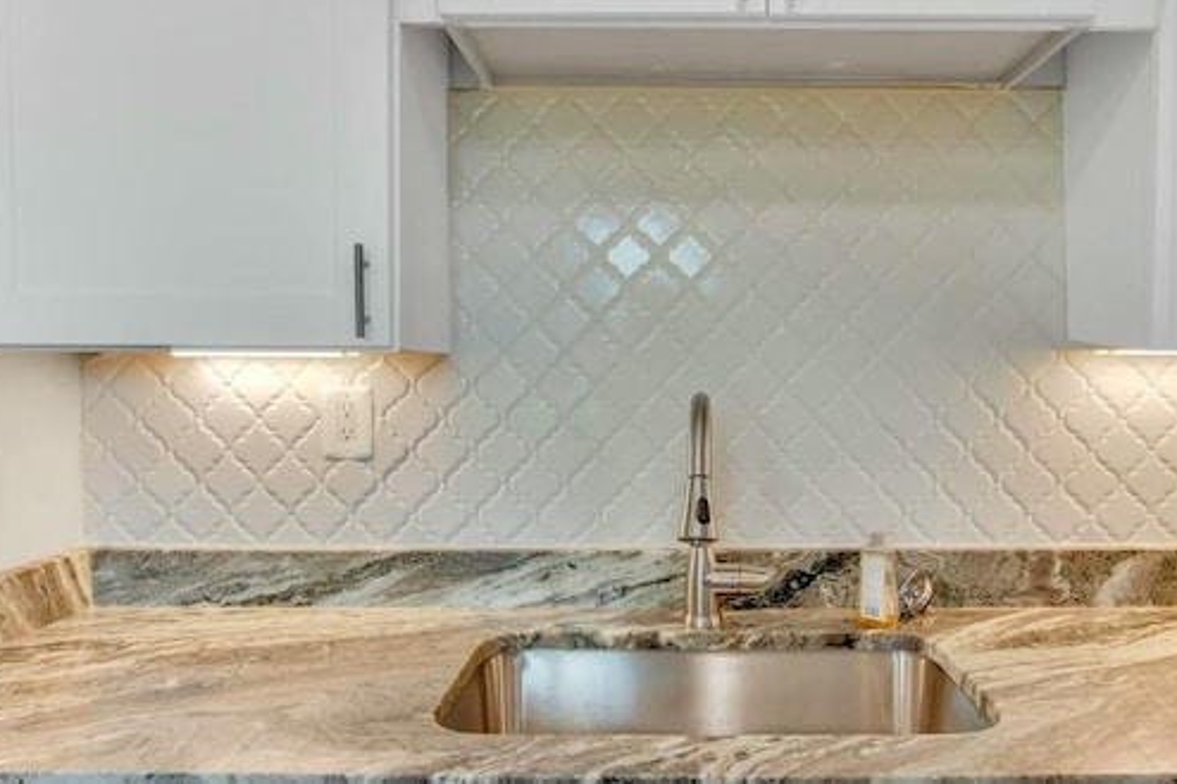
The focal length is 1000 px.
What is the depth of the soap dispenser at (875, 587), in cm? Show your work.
Endpoints: (878, 532), (878, 629)
Actual size ~ 14.4 cm
Apparent size = 629 - 532 = 97 px
Depth = focal length * actual size / apparent size = 1000 * 14.4 / 97 = 148.5 cm
